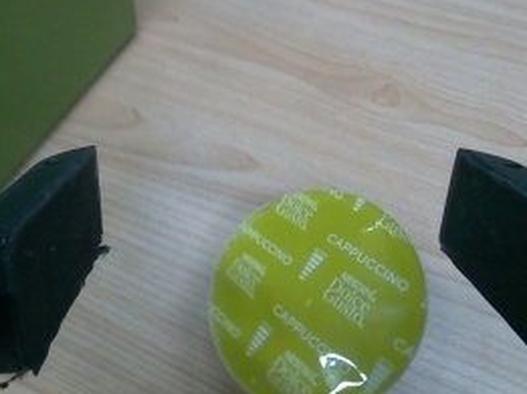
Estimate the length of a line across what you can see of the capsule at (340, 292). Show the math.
Physical size ≈ 5.5 cm
Endpoints: (213, 292), (425, 292)
Size in the image = 425 − 213 = 212 px
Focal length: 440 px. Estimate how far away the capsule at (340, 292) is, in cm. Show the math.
Distance = focal length × physical size / size in the image = 440 × 5.5 / 212 = 11.4 cm
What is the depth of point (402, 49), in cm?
21.1
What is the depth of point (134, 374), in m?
0.12
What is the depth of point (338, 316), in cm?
10.7
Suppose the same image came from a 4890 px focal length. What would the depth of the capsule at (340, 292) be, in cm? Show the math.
Distance = focal length × physical size / size in the image = 4890 × 5.5 / 212 = 126.9 cm
